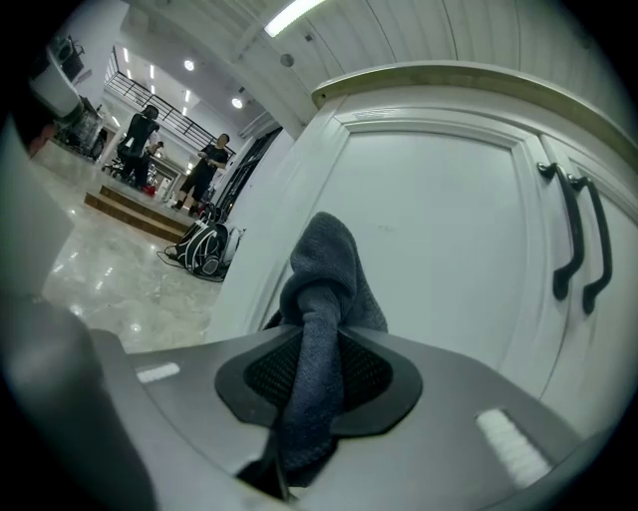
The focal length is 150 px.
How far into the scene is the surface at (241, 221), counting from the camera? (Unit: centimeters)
250.0 centimeters.
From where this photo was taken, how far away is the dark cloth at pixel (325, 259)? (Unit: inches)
4.2 inches.
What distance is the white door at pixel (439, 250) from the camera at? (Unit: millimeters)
83 millimeters.
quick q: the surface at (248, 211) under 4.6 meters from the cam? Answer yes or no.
Yes.
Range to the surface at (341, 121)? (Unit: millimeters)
170 millimeters.
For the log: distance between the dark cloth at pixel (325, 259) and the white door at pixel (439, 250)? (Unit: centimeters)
7.7 centimeters.
